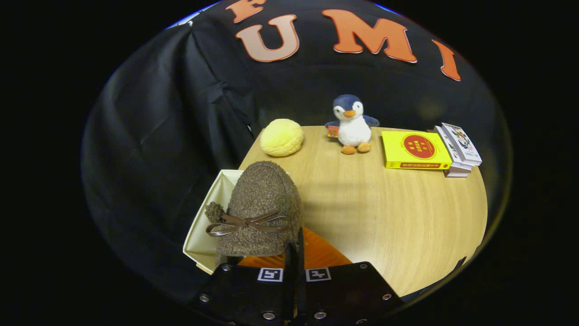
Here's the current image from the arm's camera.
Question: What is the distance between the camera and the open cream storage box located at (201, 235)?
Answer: 0.262 m.

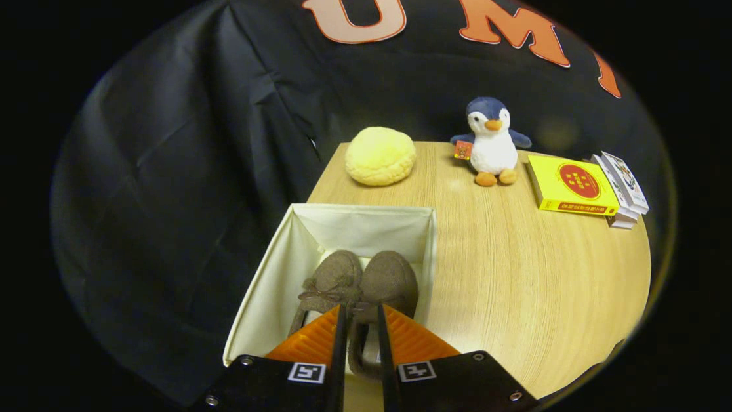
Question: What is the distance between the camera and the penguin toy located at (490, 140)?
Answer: 0.395 m.

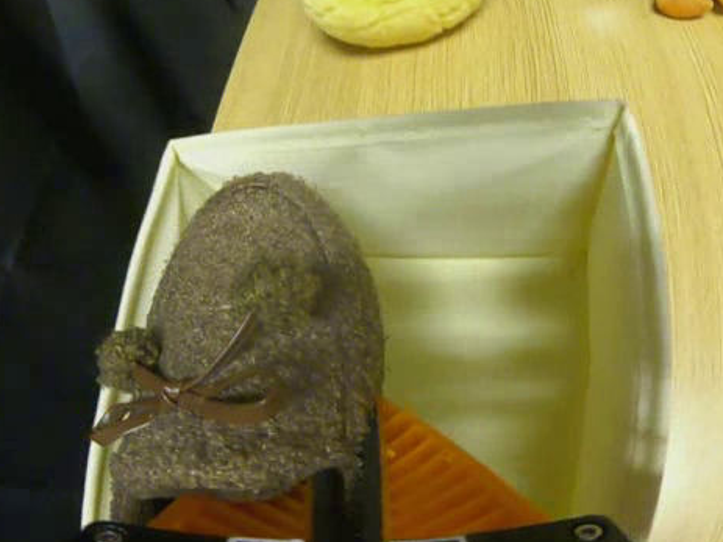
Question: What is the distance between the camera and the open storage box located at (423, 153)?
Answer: 0.194 m.

